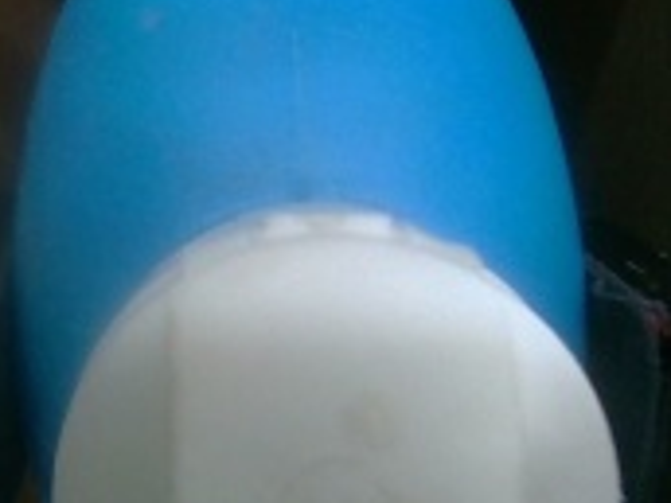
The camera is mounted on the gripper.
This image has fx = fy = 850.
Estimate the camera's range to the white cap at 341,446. About 56 millimetres.
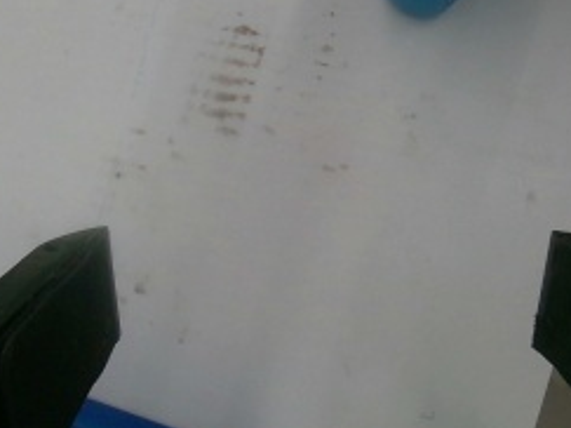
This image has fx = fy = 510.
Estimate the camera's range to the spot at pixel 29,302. About 68 millimetres.
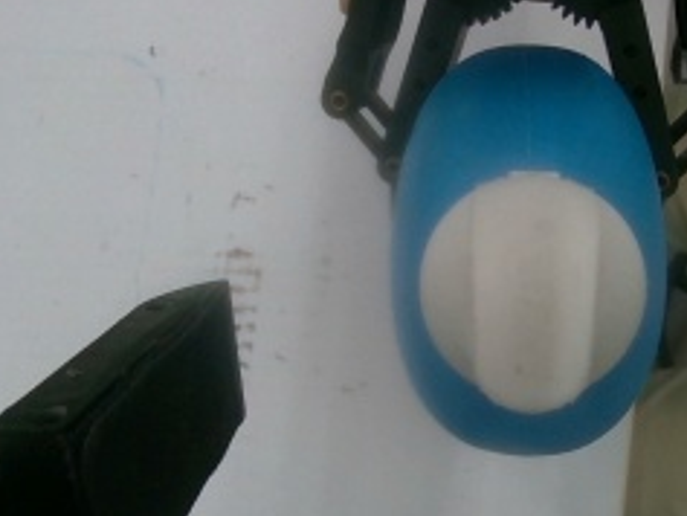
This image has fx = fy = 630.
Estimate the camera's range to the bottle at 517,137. About 111 millimetres.
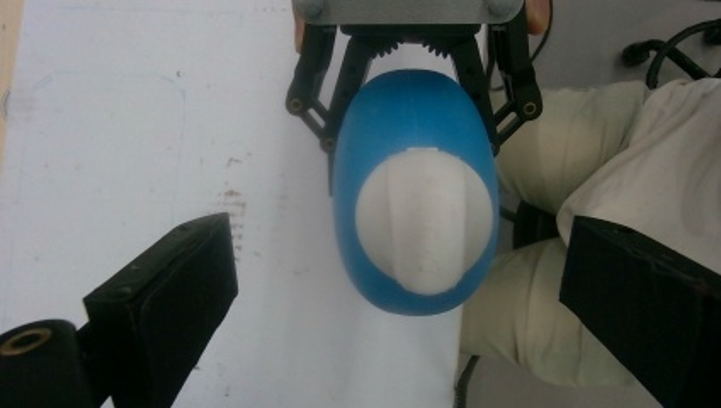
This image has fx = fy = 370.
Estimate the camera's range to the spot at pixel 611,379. About 439 millimetres.
